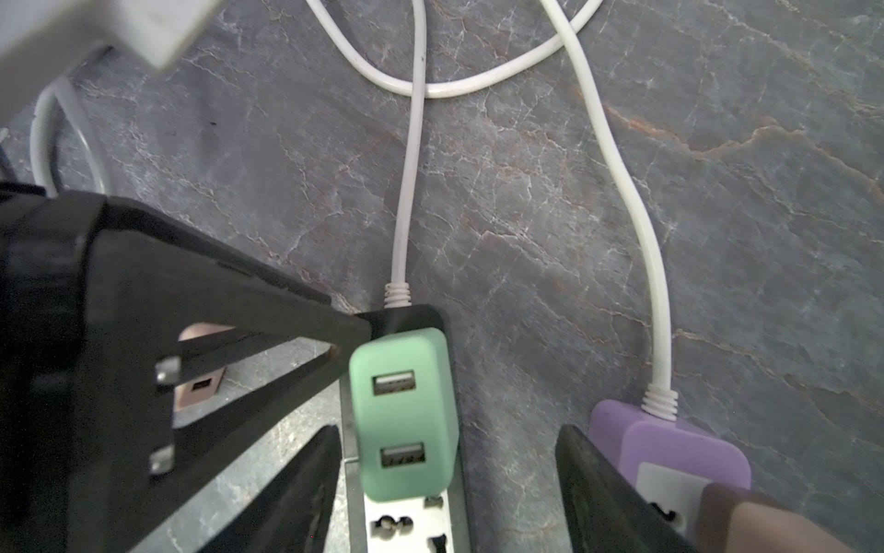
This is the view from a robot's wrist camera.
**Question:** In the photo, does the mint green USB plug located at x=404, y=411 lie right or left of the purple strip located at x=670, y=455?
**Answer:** left

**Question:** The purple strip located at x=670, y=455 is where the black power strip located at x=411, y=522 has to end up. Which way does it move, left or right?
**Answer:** right

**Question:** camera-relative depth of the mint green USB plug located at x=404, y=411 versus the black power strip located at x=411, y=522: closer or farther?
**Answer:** closer

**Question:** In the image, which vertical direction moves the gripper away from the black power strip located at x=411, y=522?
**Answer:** up

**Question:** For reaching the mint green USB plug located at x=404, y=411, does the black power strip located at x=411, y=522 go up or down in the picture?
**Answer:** up

